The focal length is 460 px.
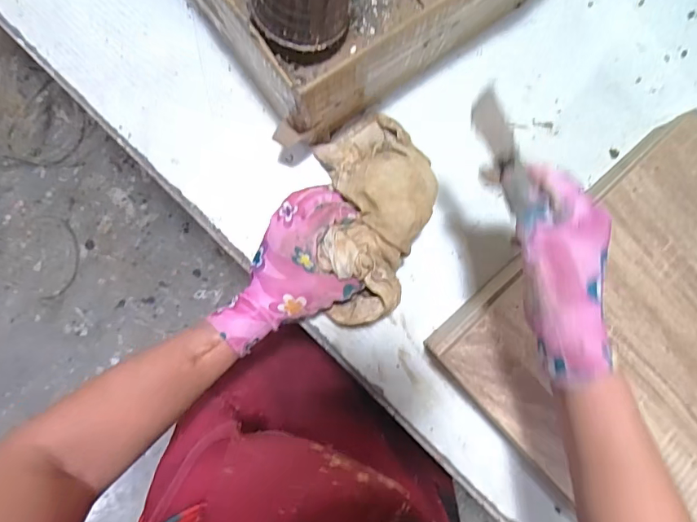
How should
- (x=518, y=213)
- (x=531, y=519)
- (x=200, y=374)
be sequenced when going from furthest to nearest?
(x=531, y=519) > (x=200, y=374) > (x=518, y=213)

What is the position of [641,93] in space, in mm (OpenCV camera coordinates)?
(322, -184, 494)

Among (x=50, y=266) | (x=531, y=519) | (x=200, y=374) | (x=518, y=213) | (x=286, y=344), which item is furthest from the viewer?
(x=50, y=266)

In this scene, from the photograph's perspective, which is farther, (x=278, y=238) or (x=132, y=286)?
(x=132, y=286)

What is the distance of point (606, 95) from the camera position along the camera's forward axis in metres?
0.492

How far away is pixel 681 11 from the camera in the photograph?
1.641 ft

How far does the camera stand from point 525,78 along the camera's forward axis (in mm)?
485

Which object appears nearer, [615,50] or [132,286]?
[615,50]

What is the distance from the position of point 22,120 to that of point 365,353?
1.272 meters

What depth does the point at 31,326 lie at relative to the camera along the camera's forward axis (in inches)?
49.48

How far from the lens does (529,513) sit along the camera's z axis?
467 millimetres

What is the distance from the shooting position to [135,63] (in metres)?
0.458

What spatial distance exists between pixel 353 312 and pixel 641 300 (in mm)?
270

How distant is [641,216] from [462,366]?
220 millimetres

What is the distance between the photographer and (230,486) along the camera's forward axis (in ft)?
0.780

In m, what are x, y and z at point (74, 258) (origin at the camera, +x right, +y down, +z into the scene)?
(-0.723, -0.007, 1.258)

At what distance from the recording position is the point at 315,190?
0.440m

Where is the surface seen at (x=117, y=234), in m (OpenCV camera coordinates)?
(-0.628, -0.073, 1.291)

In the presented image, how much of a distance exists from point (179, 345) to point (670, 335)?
0.442 meters

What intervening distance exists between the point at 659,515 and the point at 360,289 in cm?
26.1

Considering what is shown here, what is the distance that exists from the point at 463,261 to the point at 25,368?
1263mm

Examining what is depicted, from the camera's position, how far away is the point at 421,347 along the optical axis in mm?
468

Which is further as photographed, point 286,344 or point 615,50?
point 286,344
